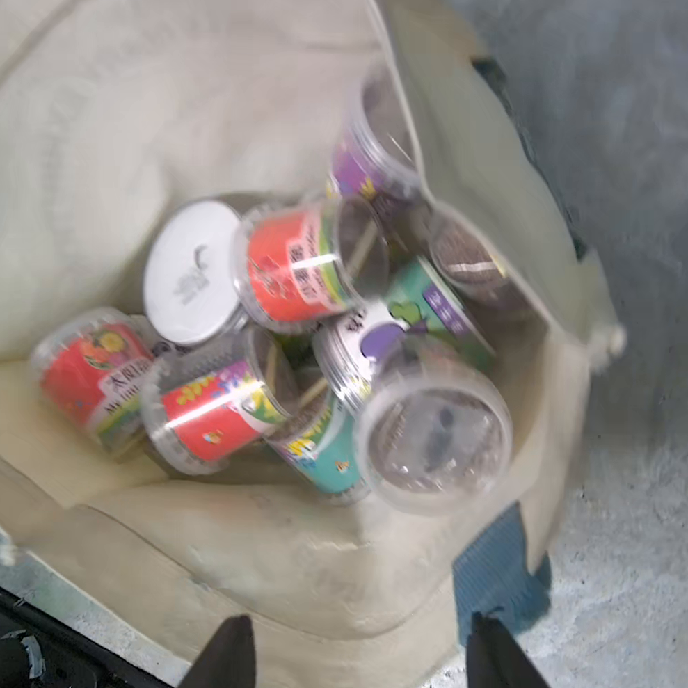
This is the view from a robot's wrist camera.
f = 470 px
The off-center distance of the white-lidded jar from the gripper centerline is 9.8cm to the left.
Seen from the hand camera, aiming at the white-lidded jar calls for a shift up.
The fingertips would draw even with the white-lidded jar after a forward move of 20.8cm.
